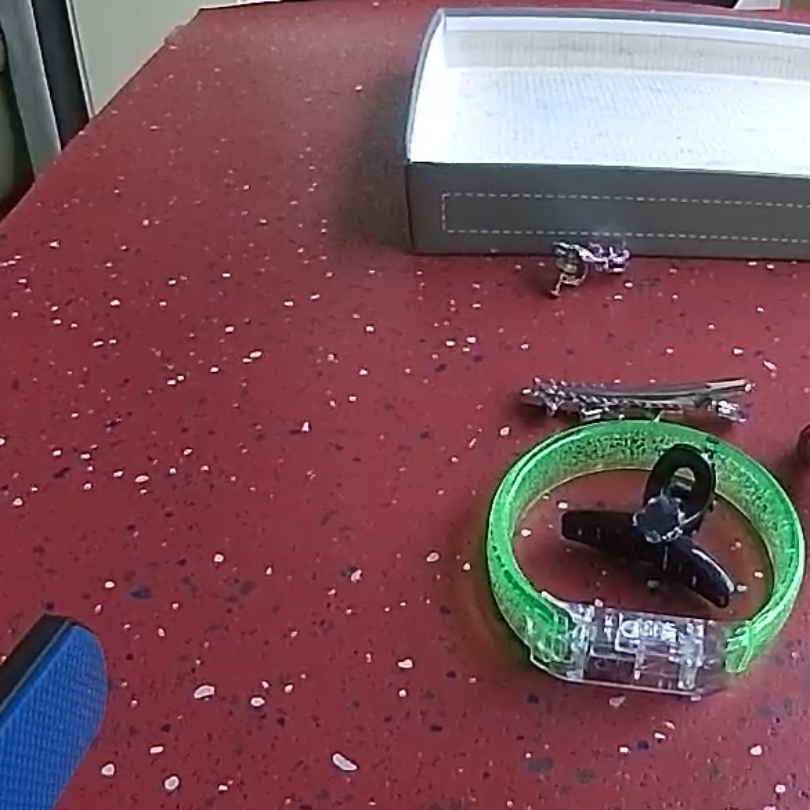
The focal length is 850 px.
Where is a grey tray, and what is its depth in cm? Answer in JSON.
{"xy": [673, 134], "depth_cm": 37.9}
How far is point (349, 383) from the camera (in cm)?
25.4
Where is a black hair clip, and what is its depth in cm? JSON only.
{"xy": [658, 528], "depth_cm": 18.7}
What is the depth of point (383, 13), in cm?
56.6
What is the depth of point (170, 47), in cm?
53.4
